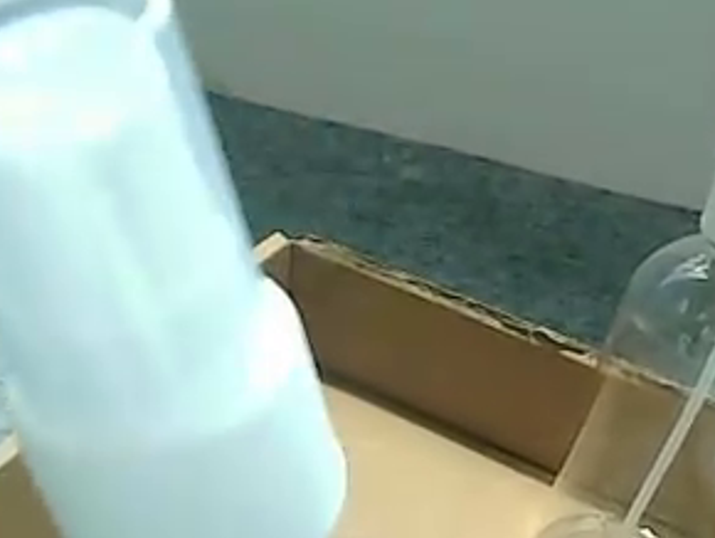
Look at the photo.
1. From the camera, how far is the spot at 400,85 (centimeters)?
46.9
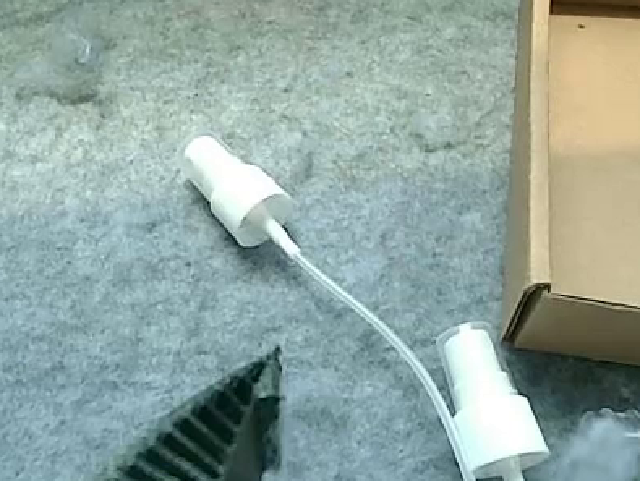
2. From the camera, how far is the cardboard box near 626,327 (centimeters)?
19.7
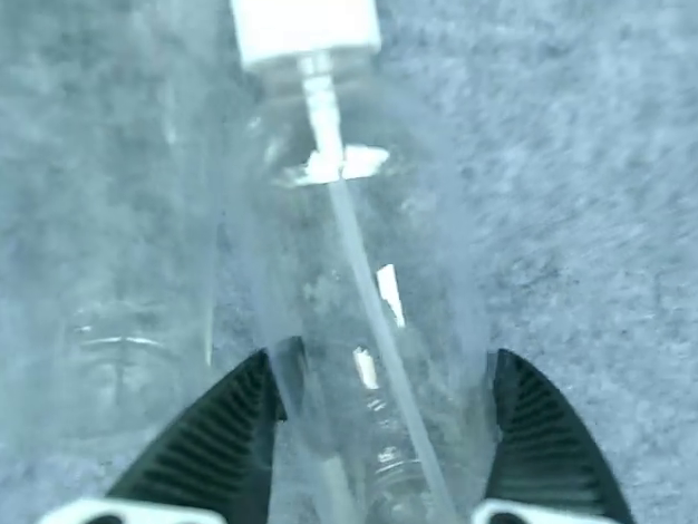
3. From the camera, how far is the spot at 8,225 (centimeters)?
11.1
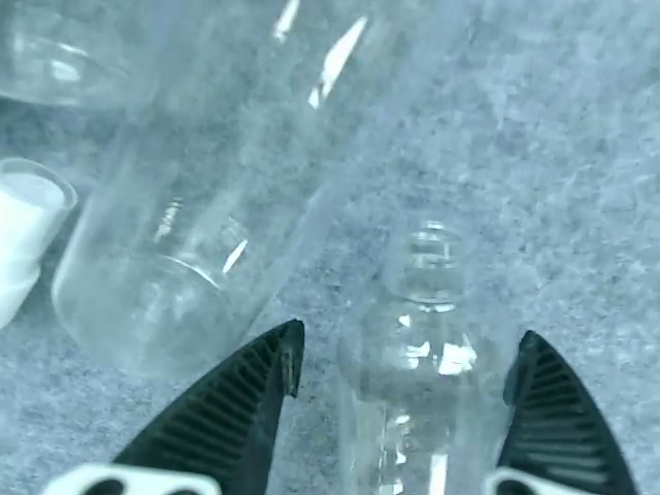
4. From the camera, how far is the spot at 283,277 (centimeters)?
12.3
